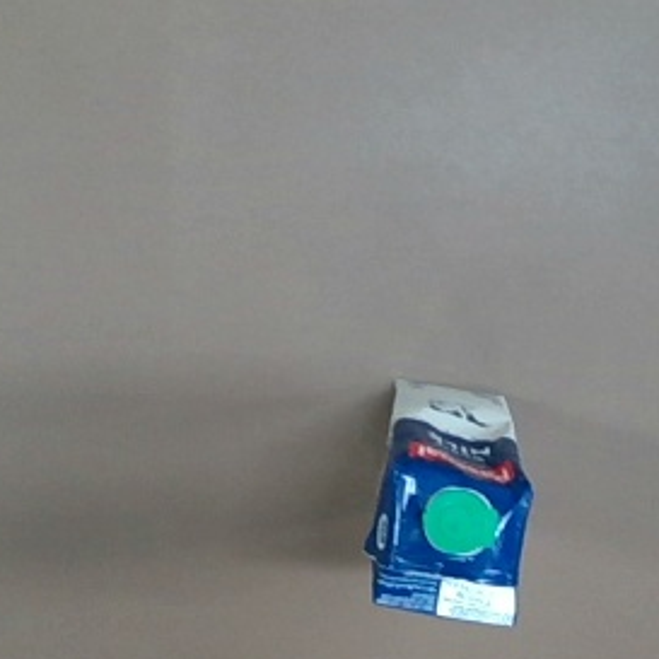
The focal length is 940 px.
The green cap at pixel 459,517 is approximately 3 cm in width.
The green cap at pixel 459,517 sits 45 cm from the camera.
